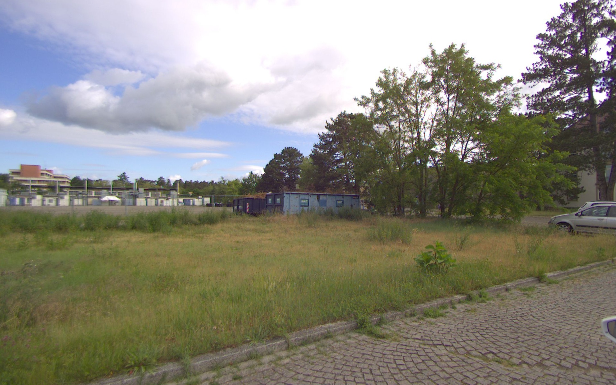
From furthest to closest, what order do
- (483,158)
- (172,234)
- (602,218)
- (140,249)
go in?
(483,158) > (602,218) > (172,234) > (140,249)

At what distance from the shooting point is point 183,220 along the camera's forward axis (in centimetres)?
1533

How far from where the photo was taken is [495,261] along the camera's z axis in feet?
23.1

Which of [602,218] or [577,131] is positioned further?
[577,131]

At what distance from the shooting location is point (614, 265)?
26.0ft

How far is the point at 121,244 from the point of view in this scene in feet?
29.1

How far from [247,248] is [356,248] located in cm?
326

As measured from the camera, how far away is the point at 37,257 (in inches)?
298

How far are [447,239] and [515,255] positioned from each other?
323 cm

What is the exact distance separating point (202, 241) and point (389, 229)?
6.69 meters

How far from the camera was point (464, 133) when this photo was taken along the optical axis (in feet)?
55.3

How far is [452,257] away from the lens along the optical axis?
813cm

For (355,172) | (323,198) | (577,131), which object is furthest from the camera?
(577,131)

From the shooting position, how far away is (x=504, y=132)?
1734 cm

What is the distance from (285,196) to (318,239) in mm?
8837

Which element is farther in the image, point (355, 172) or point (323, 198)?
point (355, 172)

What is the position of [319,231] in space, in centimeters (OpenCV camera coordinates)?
(38, 152, 1378)

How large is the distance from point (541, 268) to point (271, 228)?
33.8ft

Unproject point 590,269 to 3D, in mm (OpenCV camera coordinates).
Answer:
(6515, 1680, 7343)

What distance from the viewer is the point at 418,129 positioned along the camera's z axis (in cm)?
2061

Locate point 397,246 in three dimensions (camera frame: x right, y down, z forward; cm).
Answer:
(241, 136, 873)

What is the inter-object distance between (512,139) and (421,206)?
6308 mm

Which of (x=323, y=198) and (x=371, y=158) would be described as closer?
(x=371, y=158)
